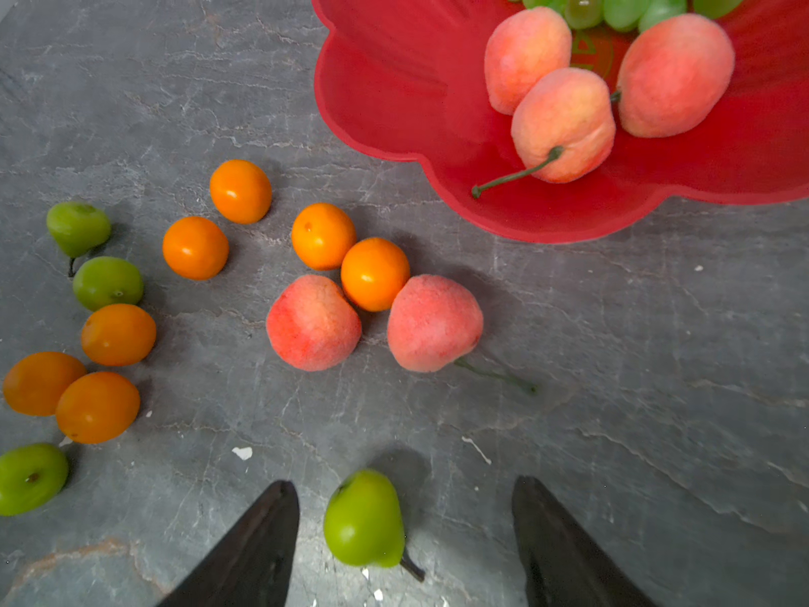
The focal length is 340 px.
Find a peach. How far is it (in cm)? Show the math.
Pixel: (311, 321)
Edge pixels: (286, 289), (338, 363)
Size in the image = √((338 - 286)² + (363 - 289)²) = 90 px
Physical size ≈ 3.8 cm
Distance from the camera = focal length × physical size / size in the image = 340 × 3.8 / 90 = 14.4 cm
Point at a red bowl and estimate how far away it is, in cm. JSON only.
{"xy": [803, 123], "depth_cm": 11.8}
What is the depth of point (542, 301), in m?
0.161
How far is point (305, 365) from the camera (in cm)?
15.1
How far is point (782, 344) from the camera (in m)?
0.137
